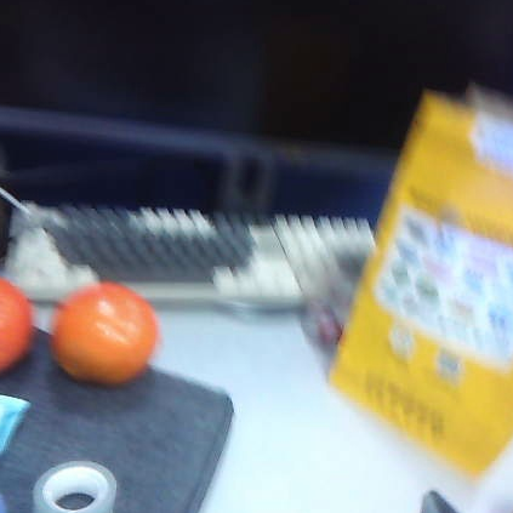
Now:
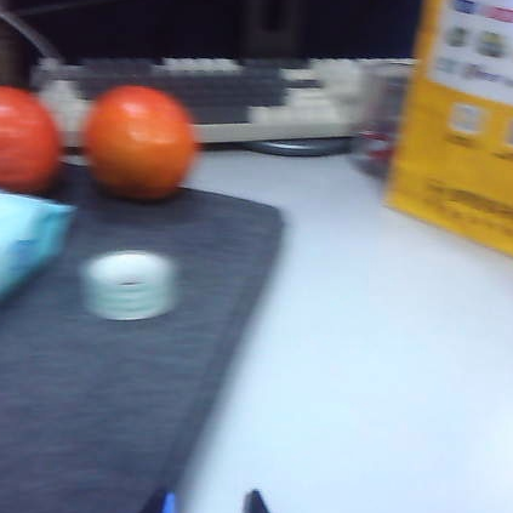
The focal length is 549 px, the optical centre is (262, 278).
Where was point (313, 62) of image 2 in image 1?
[280, 226]
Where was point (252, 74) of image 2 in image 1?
[224, 239]
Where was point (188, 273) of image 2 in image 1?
[134, 481]
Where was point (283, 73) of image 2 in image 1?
[251, 239]
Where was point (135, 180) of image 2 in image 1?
[97, 373]
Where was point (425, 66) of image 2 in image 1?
[370, 284]
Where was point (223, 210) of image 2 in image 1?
[177, 399]
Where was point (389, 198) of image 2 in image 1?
[334, 376]
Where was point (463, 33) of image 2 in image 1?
[404, 274]
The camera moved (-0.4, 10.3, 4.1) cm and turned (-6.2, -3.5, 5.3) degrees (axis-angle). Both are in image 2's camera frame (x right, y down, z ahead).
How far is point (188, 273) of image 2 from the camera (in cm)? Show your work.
In image 1: (134, 481)
Lens distortion: small
Corrected for the turn = (134, 481) rotated by (6.2, 3.5, -5.3) degrees = (188, 423)
Disparity in y = 423 − 273 = 150 px
Pixels from centre = 423 − 278 = 145 px
Depth = (focal length × move down − pixels from centre × move ahead) / disparity = (549 × 10.3 − 145 × 4.1) / 150 = (5654.7 − 594.5) / 150 = 5060.2 / 150 = 33.7 cm
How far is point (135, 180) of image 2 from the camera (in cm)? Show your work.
In image 1: (97, 373)
Lens distortion: small
Corrected for the turn = (97, 373) rotated by (6.2, 3.5, -5.3) degrees = (141, 325)
Disparity in y = 325 − 180 = 145 px
Pixels from centre = 325 − 278 = 47 px
Depth = (focal length × move down − pixels from centre × move ahead) / disparity = (549 × 10.3 − 47 × 4.1) / 145 = (5654.7 − 192.7) / 145 = 5462 / 145 = 37.7 cm
